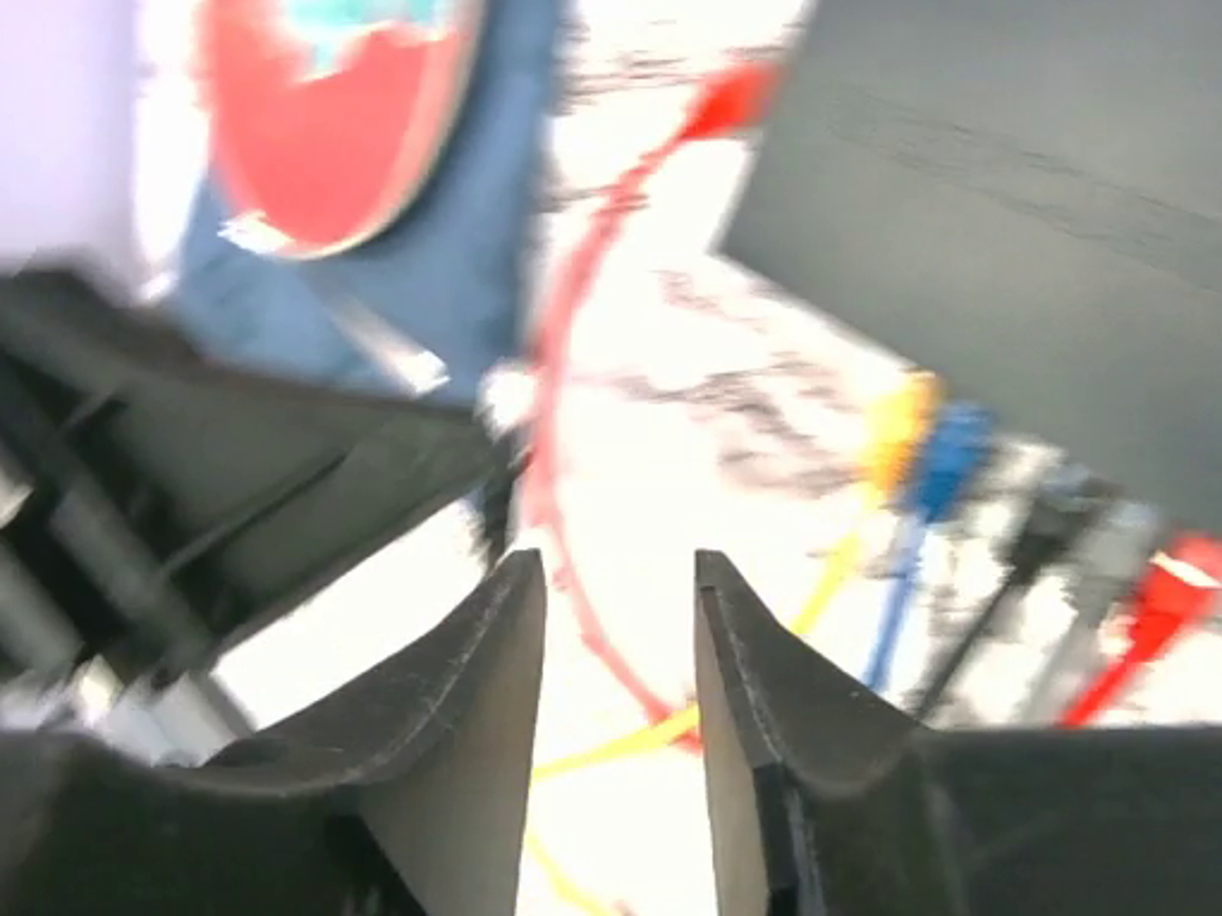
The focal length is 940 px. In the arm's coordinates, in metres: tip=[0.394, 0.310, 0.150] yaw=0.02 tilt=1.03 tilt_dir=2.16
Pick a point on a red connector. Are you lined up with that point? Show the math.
Red connector: at (1182, 587)
Where the gripper would land if lowered vertically: (951, 496)
Gap right in the picture ≈ 0.055 m
Gap up in the picture ≈ -0.015 m
Picture right, in the arm's axes = (cos(yaw), sin(yaw)) = (cos(0.02), sin(0.02)) = (1.000, 0.020)
Picture up, in the arm's axes = (-sin(yaw), cos(yaw)) = (-0.020, 1.000)
Move = gap right × picture right + gap up × picture up = 0.055 × (1.000, 0.020) + (-0.015) × (-0.020, 1.000) = (0.055, -0.014) m
New position = tip + move = (0.394, 0.310) + (0.055, -0.014) = (0.449, 0.296) m
Length of the move = √(0.055² + (-0.014)²) = 0.057 m
Lined up (within 0.02 m)? 0.057 ≥ 0.02, so no
